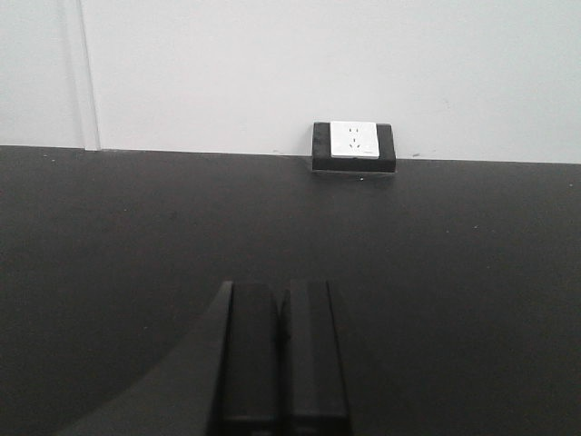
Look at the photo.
What is the true 3D distance from the surface at (x=532, y=252) to the surface at (x=34, y=336)?
(a) 532 millimetres
(b) 122 millimetres
(c) 59 millimetres
(d) 255 millimetres
a
The surface at (x=279, y=70) vs the surface at (x=418, y=238): is the first one farther from the camera?
(a) No
(b) Yes
b
Can you estimate how far the surface at (x=493, y=155) is from the surface at (x=241, y=26)?
(a) 537 millimetres
(b) 305 millimetres
a
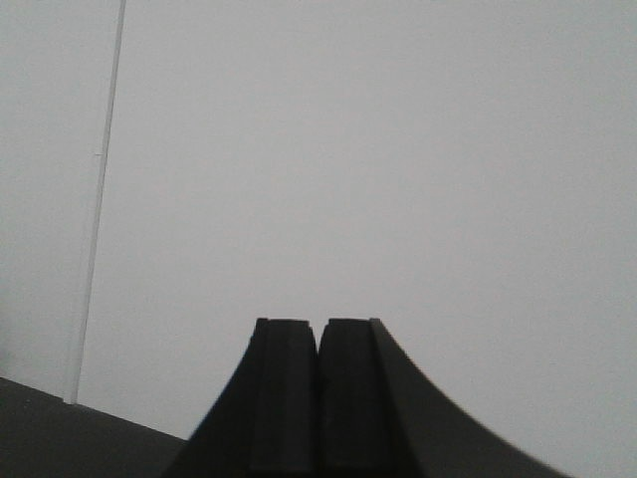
What is the true 3D distance from the surface at (x=518, y=299) to the surface at (x=52, y=209)?
(a) 2183 millimetres
(b) 1036 millimetres
b
The surface at (x=351, y=281) vs the surface at (x=52, y=209): is the first one farther from the camera?
(a) Yes
(b) No
b
Can you estimate how far the surface at (x=533, y=117) is from the surface at (x=360, y=183)?
(a) 632 millimetres
(b) 299 millimetres
b
